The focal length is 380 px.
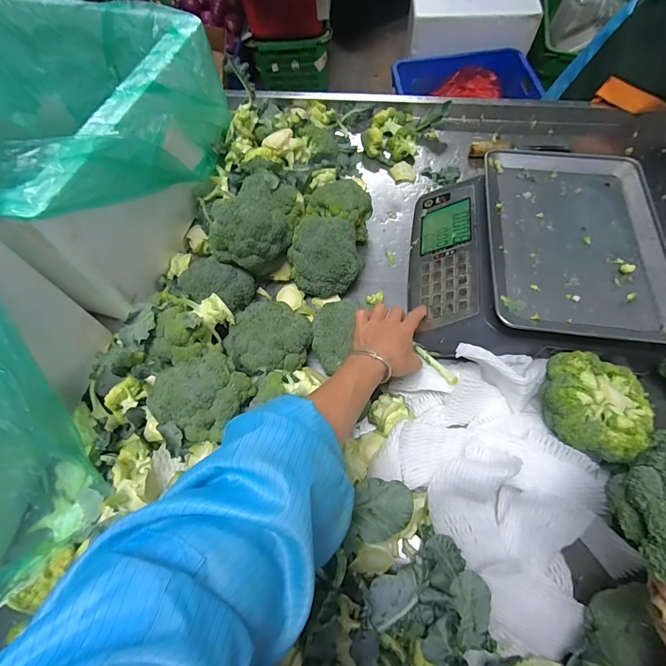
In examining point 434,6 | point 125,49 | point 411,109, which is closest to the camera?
point 125,49

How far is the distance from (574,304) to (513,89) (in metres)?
1.617

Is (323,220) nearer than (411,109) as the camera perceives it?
Yes

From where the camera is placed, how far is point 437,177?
2.422ft

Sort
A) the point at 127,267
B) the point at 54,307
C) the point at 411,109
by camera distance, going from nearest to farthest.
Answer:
1. the point at 54,307
2. the point at 127,267
3. the point at 411,109

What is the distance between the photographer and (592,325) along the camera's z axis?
48.1 cm

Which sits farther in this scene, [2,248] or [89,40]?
[89,40]

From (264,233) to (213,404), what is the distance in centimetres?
25.4

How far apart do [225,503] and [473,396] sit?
0.362m

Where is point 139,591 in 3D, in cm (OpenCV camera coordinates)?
(-8.9, 11.9, 17.5)

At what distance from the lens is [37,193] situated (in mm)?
400

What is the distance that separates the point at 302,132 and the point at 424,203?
0.257 metres

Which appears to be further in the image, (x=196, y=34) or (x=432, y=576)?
(x=196, y=34)

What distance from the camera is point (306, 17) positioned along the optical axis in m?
1.696

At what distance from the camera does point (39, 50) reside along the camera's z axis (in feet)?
2.196

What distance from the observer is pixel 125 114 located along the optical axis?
0.473m

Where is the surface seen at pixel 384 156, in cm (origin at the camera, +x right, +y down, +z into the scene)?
(10.4, -35.9, 76.3)

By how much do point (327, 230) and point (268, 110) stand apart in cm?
28.4

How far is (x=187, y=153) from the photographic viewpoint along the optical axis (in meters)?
0.608

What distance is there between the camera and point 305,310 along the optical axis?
24.05 inches

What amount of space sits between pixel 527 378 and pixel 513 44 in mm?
1820

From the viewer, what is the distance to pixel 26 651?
16.0 cm

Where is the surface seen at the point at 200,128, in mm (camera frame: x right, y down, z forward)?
(-218, -336, 617)
